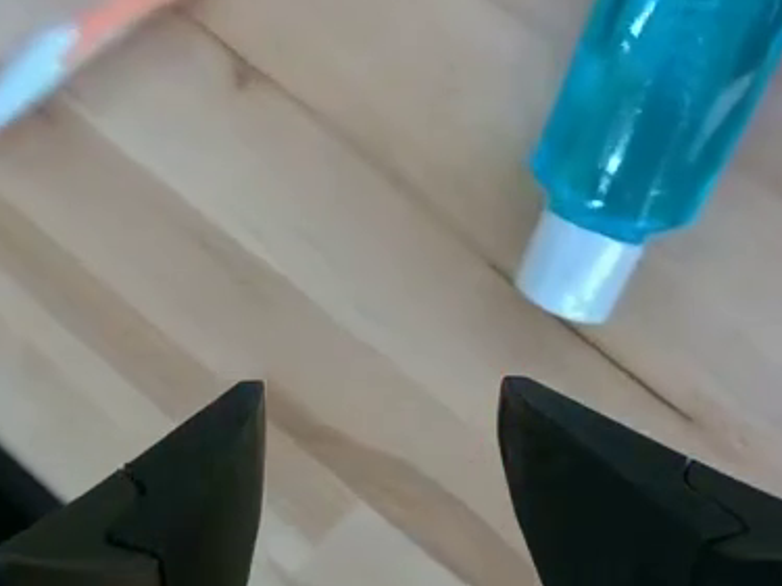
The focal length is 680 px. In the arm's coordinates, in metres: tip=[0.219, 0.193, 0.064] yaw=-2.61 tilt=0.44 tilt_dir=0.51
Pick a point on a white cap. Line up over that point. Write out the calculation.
White cap: at (578, 270)
Where the gripper would land: (494, 281)
Error right in the picture ≈ 0.021 m
Error up in the picture ≈ 0.011 m
Picture right, in the arm's axes = (cos(yaw), sin(yaw)) = (cos(-2.61), sin(-2.61)) = (-0.862, -0.507)
Picture up, in the arm's axes = (-sin(yaw), cos(yaw)) = (0.507, -0.862)
Move = error right × picture right + error up × picture up = 0.021 × (-0.862, -0.507) + 0.011 × (0.507, -0.862) = (-0.013, -0.020) m
Target = tip + move = (0.219, 0.193) + (-0.013, -0.020) = (0.206, 0.173) m
Length of the move = √((-0.013)² + (-0.020)²) = 0.024 m
Lined up already (within 0.02 m)? 0.024 ≥ 0.02, so no
